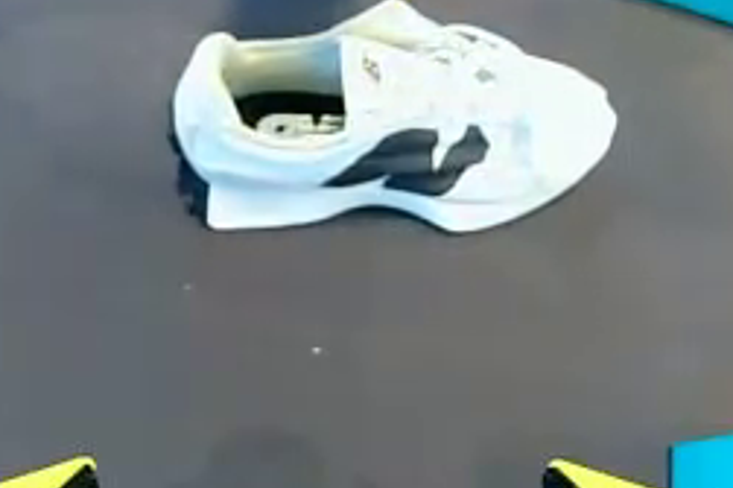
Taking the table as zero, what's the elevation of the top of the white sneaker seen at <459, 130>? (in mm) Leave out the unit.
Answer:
106
